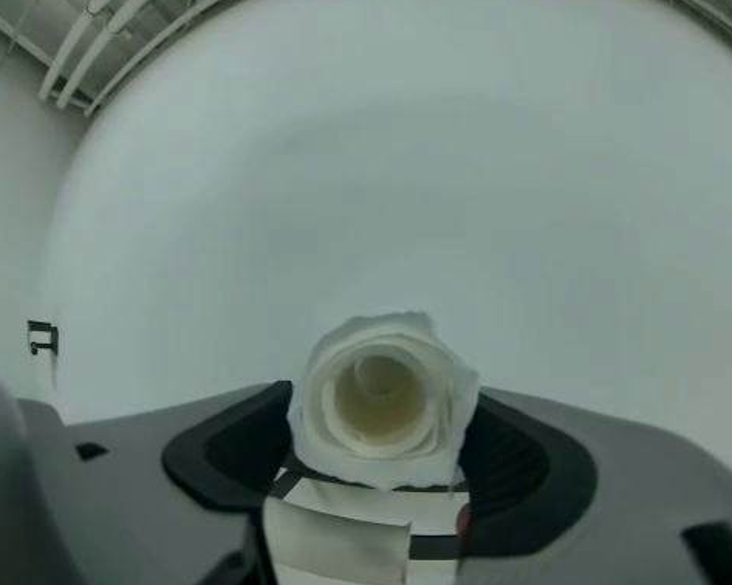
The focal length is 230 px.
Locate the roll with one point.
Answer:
(386, 398)

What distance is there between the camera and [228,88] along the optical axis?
0.949 ft

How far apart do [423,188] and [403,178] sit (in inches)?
1.00

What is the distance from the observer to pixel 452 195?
0.773 feet

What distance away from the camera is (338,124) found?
0.863 feet

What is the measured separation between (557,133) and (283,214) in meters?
0.374

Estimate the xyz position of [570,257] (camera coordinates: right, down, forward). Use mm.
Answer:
(220, -34, 202)

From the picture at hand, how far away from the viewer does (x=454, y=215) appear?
0.234 m

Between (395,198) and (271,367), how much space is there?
0.241 m

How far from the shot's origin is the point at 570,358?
189 mm

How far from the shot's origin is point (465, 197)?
0.765 feet

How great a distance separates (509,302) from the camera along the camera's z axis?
0.214m

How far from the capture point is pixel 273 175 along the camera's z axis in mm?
272

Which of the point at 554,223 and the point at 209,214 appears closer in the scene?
the point at 554,223

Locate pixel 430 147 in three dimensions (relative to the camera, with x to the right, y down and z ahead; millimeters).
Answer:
(77, -170, 241)

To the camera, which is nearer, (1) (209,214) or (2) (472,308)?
(2) (472,308)

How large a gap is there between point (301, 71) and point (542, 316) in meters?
0.488
